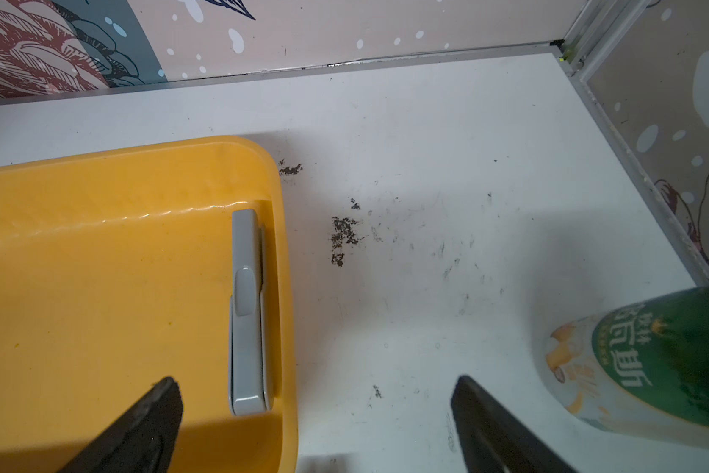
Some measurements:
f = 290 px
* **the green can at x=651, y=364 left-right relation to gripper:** right
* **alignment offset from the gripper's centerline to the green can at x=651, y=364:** 15.7 cm to the right, 2.5 cm down
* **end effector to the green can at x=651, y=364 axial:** 3.1 cm
